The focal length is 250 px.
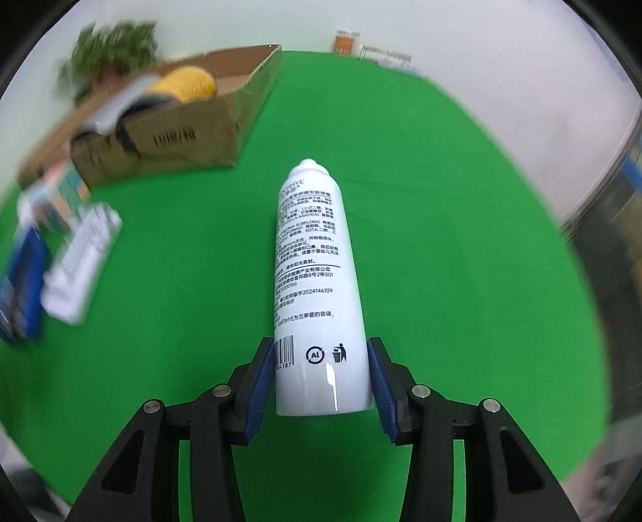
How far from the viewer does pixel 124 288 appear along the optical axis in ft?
0.521

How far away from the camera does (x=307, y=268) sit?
0.389 ft

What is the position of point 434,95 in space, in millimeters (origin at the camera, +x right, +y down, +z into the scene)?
(245, -402, 401)

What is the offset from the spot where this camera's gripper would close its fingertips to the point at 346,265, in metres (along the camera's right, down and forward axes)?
(0.010, -0.043, -0.003)

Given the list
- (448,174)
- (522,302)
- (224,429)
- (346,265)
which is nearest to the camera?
(224,429)

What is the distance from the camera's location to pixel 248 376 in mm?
83

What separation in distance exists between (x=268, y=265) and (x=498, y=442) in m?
0.170

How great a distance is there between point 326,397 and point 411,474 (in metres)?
0.048

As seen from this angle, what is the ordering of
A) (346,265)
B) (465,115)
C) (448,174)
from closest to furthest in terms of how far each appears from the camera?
(346,265), (448,174), (465,115)

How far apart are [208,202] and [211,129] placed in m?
0.075

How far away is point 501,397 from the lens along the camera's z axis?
0.134 m

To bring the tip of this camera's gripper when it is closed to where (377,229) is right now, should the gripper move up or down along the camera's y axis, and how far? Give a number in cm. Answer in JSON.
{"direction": "up", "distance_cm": 7.4}

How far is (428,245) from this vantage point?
7.36 inches

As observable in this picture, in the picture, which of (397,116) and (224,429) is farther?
(397,116)

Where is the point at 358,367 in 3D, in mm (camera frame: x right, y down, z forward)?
(14, 37, 97)

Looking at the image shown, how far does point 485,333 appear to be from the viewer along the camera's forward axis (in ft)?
0.514

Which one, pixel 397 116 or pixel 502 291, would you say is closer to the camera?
pixel 502 291

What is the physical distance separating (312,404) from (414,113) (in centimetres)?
41.5

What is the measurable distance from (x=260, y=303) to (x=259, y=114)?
0.270m

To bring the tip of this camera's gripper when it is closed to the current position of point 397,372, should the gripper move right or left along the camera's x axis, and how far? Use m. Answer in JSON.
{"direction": "right", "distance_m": 0.027}

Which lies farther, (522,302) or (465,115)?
(465,115)

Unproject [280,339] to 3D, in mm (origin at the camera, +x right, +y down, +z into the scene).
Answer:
(-19, 27, 107)

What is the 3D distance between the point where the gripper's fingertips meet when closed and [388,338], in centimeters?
4.6

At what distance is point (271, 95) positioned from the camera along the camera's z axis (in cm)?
31.5

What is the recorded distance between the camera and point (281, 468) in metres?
0.116

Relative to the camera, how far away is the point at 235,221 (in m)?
0.194

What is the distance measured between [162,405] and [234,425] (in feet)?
0.087
